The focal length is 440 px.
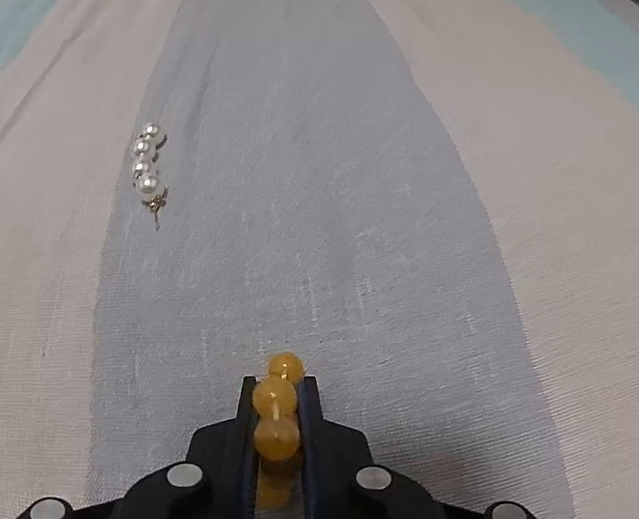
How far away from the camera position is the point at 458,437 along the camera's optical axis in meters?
0.119

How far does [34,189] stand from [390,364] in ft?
0.564

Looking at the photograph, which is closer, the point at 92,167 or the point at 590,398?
the point at 590,398

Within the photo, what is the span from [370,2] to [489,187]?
198 millimetres

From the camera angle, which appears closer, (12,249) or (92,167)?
(12,249)

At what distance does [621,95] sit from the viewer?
232mm

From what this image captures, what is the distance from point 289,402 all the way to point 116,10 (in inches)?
13.91

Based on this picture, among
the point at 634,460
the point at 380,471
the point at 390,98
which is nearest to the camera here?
the point at 380,471

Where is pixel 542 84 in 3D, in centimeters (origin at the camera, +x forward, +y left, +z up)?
(22.8, -13.7, 10.7)

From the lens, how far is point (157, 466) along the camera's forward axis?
0.111 m

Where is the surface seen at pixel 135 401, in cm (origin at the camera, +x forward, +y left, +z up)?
(12.2, 5.6, -4.3)

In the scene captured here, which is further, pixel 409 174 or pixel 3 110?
pixel 3 110

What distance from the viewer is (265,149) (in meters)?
0.184

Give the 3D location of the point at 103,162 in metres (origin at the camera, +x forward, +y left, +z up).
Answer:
(0.180, 0.098, 0.046)

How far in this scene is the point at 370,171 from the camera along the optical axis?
177mm

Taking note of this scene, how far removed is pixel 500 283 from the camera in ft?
0.486

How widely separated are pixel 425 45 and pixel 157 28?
0.603ft

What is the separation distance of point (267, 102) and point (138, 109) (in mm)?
68

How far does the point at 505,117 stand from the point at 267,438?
192 mm

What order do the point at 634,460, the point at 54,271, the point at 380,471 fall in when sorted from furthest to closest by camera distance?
the point at 54,271, the point at 634,460, the point at 380,471

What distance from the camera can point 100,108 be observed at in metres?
0.207

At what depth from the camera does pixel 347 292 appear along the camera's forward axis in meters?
0.145

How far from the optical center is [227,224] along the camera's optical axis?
160 mm
